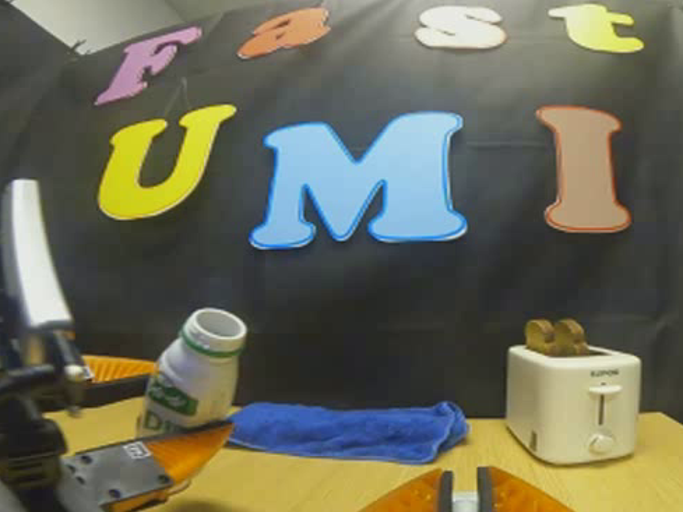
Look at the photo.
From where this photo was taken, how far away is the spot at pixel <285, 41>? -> 87.3 cm
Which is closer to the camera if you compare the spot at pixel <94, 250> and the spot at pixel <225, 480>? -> The spot at pixel <225, 480>
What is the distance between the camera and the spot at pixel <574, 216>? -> 63.4 cm
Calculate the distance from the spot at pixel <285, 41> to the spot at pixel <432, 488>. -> 104.4 cm
